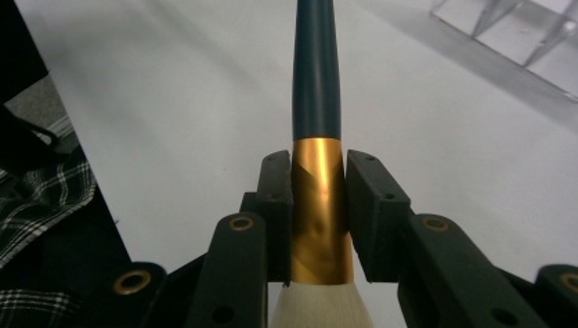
Is the surface at (339, 211) further away from the camera than the surface at (220, 193)? Return JSON.
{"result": false}

What's the distance from my viewpoint to the surface at (111, 143) (cm)? Return JSON.
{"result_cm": 25.1}

Which has the larger depth value, the surface at (169, 46) or the surface at (335, 98)? Return JSON.
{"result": "surface at (169, 46)"}

Looking at this photo, would you say the surface at (306, 287) is nearer to the camera than the surface at (31, 78)? Return JSON.
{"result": true}

How much is the distance from the surface at (335, 98) to the surface at (306, 287) (cm)? Return JSON.
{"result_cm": 5.7}

